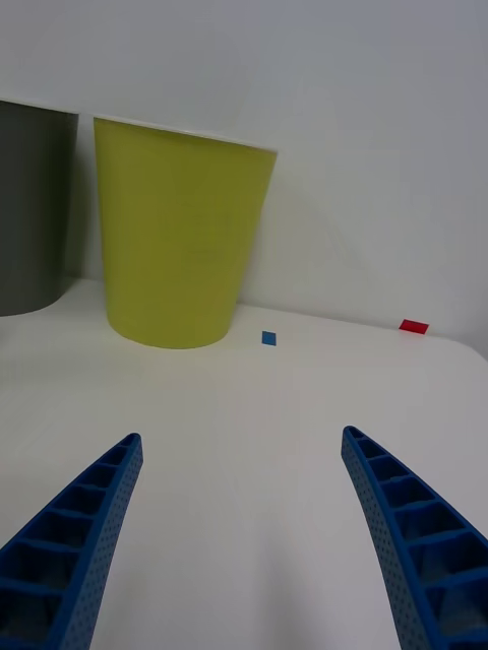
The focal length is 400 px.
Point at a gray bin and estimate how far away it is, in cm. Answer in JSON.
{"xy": [36, 156], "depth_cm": 40.3}
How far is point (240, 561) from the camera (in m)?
0.245
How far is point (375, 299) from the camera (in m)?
0.615
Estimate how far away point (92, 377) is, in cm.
38.8
